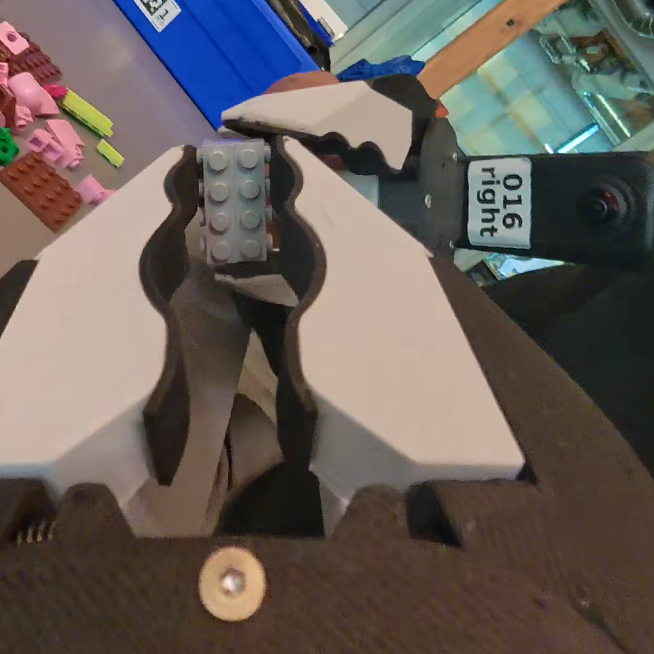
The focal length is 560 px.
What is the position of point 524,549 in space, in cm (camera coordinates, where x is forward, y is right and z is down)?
(6.7, 1.9, 2.1)

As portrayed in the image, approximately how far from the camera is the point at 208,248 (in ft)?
0.46

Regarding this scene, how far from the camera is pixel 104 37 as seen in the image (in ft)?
1.25

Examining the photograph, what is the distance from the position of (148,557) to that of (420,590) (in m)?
0.03

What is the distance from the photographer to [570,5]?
471.5 centimetres

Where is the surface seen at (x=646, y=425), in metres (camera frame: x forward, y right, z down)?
(0.283, 0.133, 0.036)

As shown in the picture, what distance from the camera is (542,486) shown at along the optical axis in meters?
0.07

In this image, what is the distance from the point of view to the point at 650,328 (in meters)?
0.32

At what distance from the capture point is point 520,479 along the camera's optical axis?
73mm

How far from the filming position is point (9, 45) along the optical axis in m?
0.23

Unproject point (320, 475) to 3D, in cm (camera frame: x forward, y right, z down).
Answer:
(8.5, -0.2, 1.9)

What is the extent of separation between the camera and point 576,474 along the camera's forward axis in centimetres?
7.4

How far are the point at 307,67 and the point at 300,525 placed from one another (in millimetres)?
528

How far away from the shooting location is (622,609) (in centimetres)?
6.4
